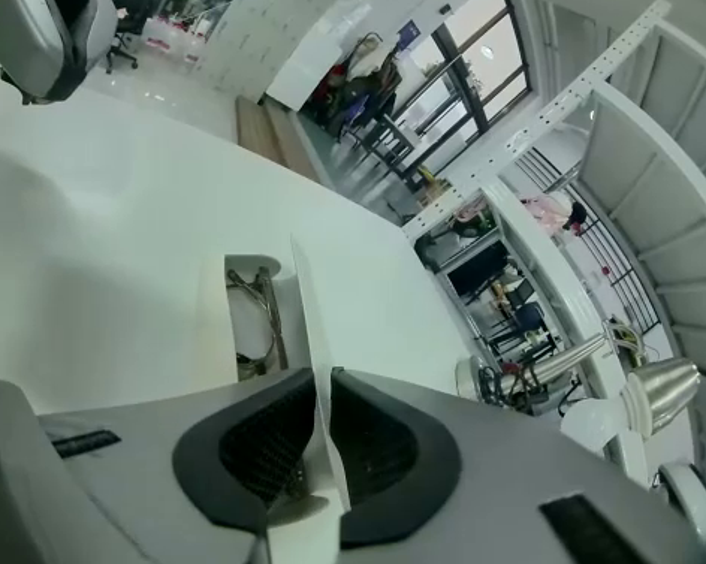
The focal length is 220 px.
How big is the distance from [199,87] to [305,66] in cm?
127.8

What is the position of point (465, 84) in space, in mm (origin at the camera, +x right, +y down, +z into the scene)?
(2405, -3836, 3355)

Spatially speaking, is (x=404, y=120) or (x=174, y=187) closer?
(x=174, y=187)

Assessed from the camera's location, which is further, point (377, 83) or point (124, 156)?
point (377, 83)

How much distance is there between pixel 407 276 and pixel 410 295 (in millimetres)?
55

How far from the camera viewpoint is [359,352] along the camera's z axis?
222 mm

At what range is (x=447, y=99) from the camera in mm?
3644

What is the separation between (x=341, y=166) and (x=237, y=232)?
241.5cm

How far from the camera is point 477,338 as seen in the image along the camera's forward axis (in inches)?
35.48

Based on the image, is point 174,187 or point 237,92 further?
point 237,92

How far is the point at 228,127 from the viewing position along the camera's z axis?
5.341 feet

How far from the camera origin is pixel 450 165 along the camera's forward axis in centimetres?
487.0

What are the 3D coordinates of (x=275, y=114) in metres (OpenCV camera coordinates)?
(-0.867, -1.953, 2.114)

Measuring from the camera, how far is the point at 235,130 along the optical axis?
1687mm

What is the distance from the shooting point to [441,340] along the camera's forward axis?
39.2cm

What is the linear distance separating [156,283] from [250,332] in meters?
0.067

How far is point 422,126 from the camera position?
4069 millimetres
